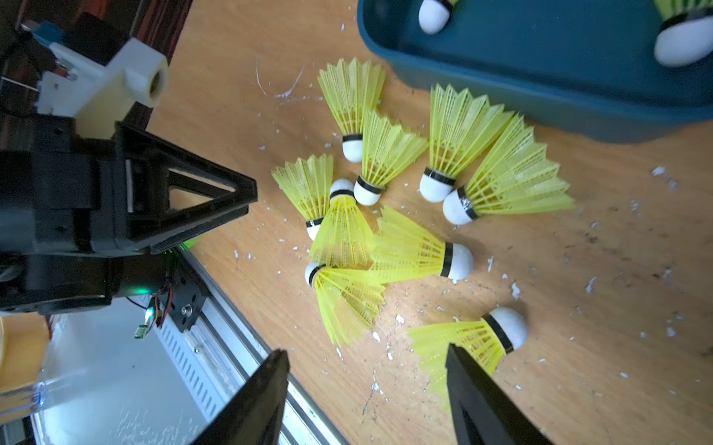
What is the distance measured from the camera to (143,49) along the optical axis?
166mm

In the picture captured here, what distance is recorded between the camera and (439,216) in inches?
8.47

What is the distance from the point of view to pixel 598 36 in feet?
0.577

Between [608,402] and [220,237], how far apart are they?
0.405 m

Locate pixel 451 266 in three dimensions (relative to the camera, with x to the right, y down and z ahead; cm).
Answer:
(6.9, 3.2, 18.5)

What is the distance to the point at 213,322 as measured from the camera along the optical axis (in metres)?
0.331

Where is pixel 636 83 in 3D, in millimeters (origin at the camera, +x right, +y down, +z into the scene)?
(184, -85, 164)

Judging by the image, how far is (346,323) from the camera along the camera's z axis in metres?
0.232

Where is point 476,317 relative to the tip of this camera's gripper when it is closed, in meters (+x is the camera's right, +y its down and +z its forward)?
(0.092, 0.020, 0.100)

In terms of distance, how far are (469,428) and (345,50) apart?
31.6 centimetres

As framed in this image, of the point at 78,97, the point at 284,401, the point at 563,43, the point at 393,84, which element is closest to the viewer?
the point at 284,401

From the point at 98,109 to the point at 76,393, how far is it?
2.089 feet

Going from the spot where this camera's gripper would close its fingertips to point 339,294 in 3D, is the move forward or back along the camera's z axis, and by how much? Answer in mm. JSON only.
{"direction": "forward", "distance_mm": 130}

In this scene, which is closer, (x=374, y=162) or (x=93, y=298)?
(x=374, y=162)

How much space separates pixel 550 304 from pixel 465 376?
0.478ft

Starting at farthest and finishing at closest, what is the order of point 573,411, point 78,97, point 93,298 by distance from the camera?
point 93,298
point 573,411
point 78,97

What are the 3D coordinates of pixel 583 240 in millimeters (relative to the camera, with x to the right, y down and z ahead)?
(154, 13, 171)

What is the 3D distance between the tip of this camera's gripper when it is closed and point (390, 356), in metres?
0.144

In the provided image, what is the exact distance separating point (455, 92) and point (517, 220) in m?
0.102

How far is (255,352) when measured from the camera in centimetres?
29.4

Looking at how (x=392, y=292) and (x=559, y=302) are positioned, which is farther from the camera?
(x=392, y=292)

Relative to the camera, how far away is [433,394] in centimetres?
20.3

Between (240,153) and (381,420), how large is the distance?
0.334 meters

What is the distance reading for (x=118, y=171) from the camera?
12.5 centimetres

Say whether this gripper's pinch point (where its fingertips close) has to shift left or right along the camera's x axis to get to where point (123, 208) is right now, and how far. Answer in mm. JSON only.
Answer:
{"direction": "left", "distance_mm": 118}

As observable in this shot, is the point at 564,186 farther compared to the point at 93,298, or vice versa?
the point at 93,298

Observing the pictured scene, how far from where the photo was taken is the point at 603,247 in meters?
0.166
